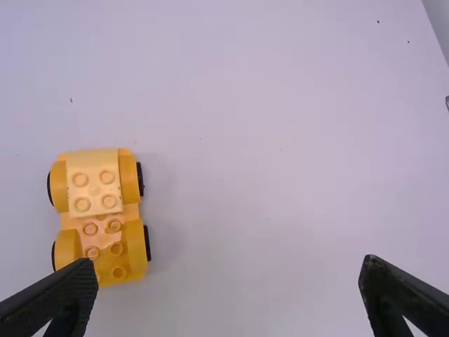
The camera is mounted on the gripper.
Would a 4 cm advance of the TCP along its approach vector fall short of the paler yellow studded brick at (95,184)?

Yes.

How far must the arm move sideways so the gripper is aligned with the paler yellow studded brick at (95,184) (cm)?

8.5 cm to the left.

